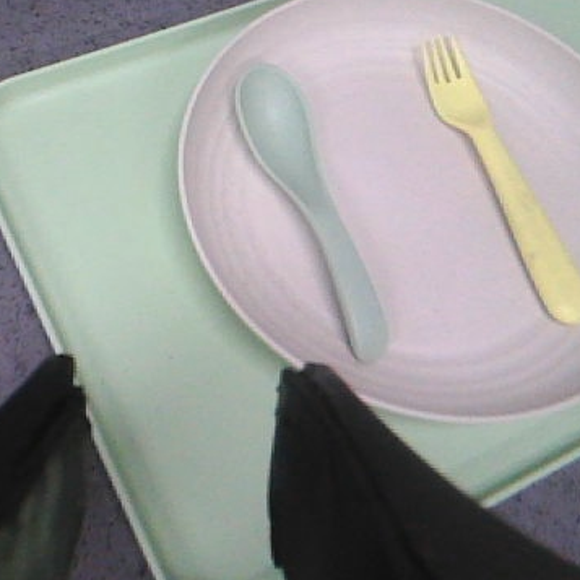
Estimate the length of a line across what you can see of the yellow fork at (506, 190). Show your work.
Actual size ≈ 16.1 cm
Edges: (428, 43), (578, 324)
Apparent size = √((578 - 428)² + (324 - 43)²) = 319 px
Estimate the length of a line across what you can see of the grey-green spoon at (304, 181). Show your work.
Actual size ≈ 14.5 cm
Edges: (248, 68), (386, 343)
Apparent size = √((386 - 248)² + (343 - 68)²) = 308 px
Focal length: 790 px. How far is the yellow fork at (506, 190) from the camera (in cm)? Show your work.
Distance from the camera = focal length × actual size / apparent size = 790 × 16.1 / 319 = 39.9 cm
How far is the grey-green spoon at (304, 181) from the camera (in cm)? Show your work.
Distance from the camera = focal length × actual size / apparent size = 790 × 14.5 / 308 = 37.2 cm
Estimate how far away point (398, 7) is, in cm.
40.8
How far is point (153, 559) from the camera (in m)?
0.290
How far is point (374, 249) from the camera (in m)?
0.365
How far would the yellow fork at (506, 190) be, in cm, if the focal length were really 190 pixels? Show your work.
Distance from the camera = focal length × actual size / apparent size = 190 × 16.1 / 319 = 9.6 cm
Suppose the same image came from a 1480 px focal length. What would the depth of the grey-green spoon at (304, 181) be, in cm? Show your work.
Distance from the camera = focal length × actual size / apparent size = 1480 × 14.5 / 308 = 69.7 cm
